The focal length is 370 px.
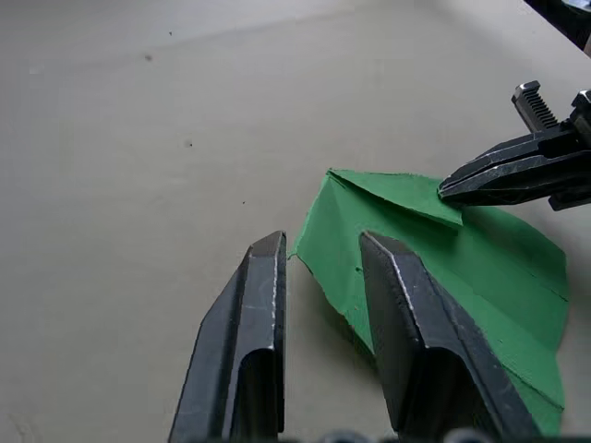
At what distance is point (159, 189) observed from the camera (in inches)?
5.40

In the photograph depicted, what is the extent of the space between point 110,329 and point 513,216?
22.4cm

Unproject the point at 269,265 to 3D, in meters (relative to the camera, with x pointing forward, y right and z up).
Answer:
(0.075, -0.006, -0.009)

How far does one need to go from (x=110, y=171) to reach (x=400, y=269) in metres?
0.111

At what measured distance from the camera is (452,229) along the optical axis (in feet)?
0.631

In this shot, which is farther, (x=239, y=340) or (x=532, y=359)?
(x=532, y=359)

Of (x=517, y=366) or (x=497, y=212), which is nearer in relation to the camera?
(x=517, y=366)

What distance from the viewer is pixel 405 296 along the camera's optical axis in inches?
2.64

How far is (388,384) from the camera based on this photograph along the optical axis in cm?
6.9

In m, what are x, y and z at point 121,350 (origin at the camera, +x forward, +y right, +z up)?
(0.107, -0.052, -0.038)

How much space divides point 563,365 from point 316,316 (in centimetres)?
13.0

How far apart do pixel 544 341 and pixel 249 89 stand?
0.193 metres

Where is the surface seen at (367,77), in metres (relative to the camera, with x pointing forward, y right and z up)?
(0.232, 0.045, 0.091)

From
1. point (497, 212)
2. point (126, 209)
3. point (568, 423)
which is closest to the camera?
point (126, 209)

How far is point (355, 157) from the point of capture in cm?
18.8

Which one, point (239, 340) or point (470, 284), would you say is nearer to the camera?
point (239, 340)

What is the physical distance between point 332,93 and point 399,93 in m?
0.054

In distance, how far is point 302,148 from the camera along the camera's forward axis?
0.176 metres

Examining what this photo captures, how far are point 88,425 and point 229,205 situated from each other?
3.30 inches

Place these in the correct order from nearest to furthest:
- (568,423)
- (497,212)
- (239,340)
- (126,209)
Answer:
1. (239,340)
2. (126,209)
3. (568,423)
4. (497,212)

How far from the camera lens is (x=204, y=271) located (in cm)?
12.9

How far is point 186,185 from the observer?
14.3cm

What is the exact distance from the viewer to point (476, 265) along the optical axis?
0.187m
